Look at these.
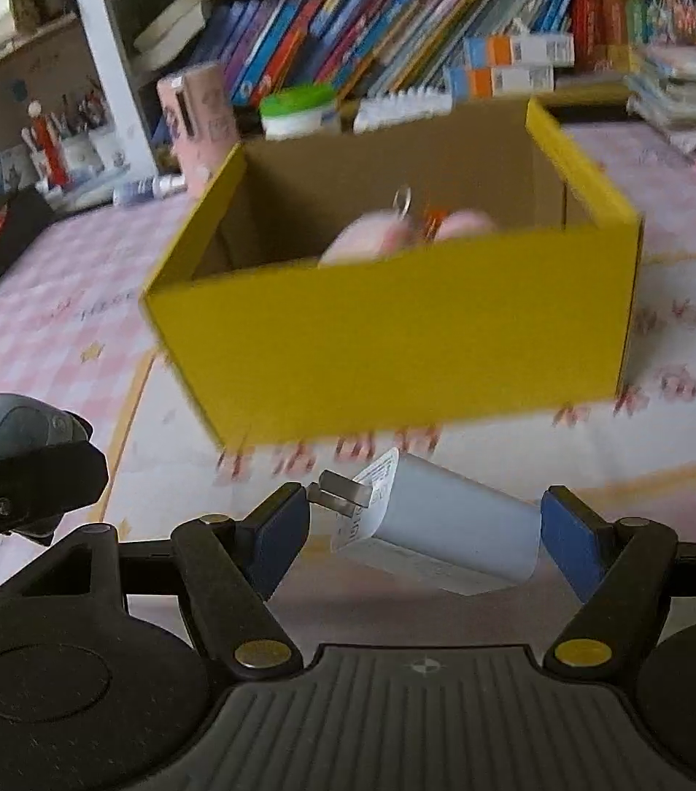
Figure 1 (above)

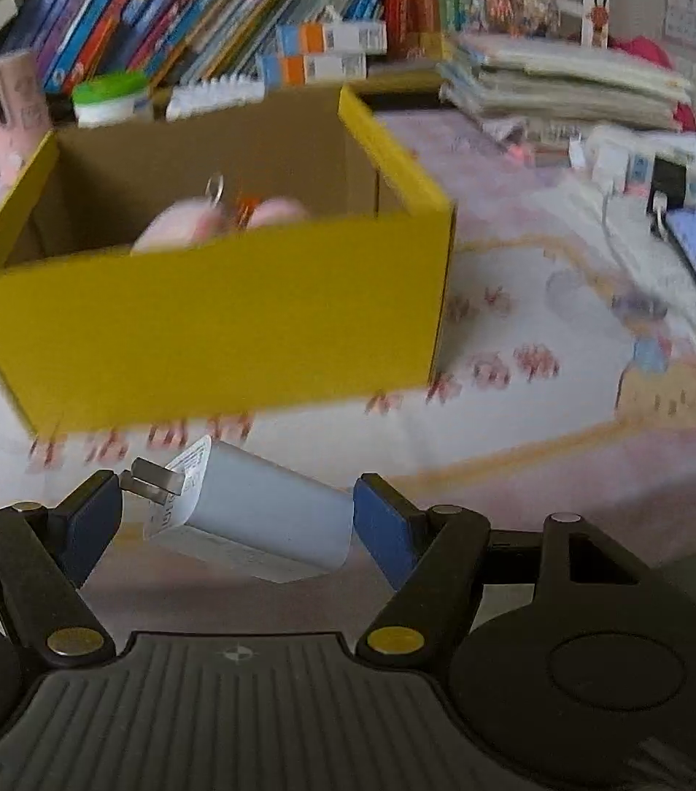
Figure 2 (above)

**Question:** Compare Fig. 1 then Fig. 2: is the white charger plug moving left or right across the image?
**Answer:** Left.

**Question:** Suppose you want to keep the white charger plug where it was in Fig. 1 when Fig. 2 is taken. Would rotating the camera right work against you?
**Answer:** Yes.

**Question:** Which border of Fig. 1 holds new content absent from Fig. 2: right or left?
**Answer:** Left.

